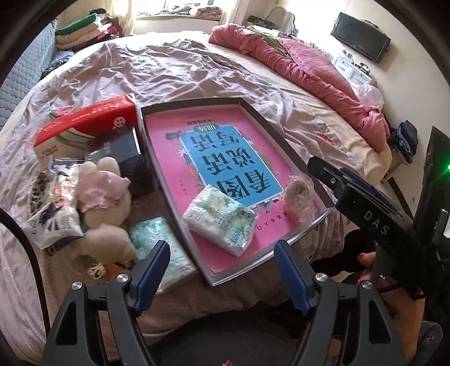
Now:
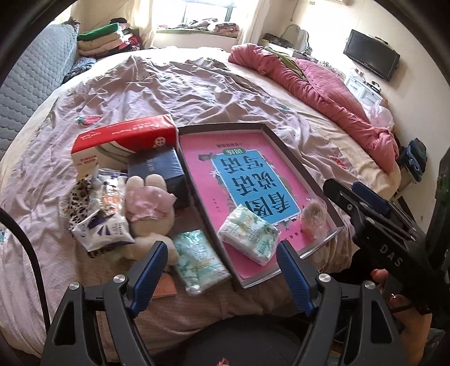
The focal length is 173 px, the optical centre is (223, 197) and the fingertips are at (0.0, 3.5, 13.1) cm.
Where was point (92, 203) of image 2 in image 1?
[45, 196]
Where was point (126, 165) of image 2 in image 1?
[85, 151]
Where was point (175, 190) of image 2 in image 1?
[133, 174]
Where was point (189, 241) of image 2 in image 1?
[149, 231]
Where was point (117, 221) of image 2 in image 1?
[65, 213]
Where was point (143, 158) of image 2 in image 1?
[101, 142]
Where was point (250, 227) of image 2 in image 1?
[220, 210]
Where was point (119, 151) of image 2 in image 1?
[79, 137]
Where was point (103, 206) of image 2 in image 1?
[54, 198]
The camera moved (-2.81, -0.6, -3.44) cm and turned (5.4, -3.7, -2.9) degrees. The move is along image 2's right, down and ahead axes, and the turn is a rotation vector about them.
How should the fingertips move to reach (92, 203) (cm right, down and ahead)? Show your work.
Same point in image 1: (45, 196)
Lens distortion: too large to triangulate
Depth ≈ 14.5 cm
Right of the camera ≈ -13.8 cm
Down from the camera ≈ 0.6 cm
Offset = (right, down, depth) − fingertips = (-13.8, 0.6, 14.5) − (0.0, 3.5, 13.1) = (-13.8, -2.9, 1.4) cm
Would the fingertips close on that exact spot? no
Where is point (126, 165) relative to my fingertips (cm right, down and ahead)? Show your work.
Same point in image 1: (85, 151)
Lens distortion: too large to triangulate
Depth ≈ 23.5 cm
Right of the camera ≈ -14.9 cm
Down from the camera ≈ -4.9 cm
Offset = (right, down, depth) − fingertips = (-14.9, -4.9, 23.5) − (0.0, 3.5, 13.1) = (-14.9, -8.4, 10.4) cm
Would the fingertips close on that exact spot? no
